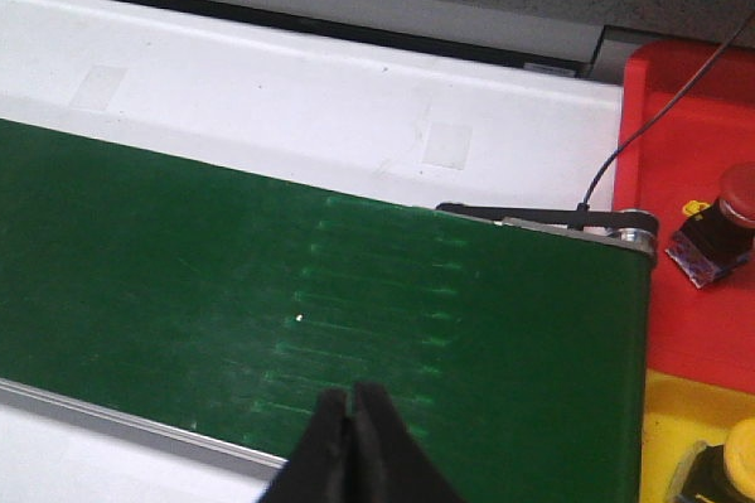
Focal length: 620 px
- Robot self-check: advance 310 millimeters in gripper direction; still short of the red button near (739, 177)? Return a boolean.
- false
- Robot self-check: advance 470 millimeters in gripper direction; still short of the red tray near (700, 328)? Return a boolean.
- false
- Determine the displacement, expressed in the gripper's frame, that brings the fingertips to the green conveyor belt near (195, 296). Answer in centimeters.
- left 8 centimeters, down 5 centimeters, forward 19 centimeters
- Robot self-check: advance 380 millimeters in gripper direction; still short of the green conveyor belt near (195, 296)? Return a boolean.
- false
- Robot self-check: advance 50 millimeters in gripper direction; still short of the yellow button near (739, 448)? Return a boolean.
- true
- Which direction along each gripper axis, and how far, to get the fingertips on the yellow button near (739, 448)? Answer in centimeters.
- right 16 centimeters, down 9 centimeters, forward 12 centimeters
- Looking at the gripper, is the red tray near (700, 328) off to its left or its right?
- right
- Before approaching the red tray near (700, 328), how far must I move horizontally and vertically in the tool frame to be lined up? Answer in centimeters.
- right 20 centimeters, down 9 centimeters
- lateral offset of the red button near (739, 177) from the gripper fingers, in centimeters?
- right 20 centimeters
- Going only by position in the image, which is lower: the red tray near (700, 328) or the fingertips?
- the fingertips
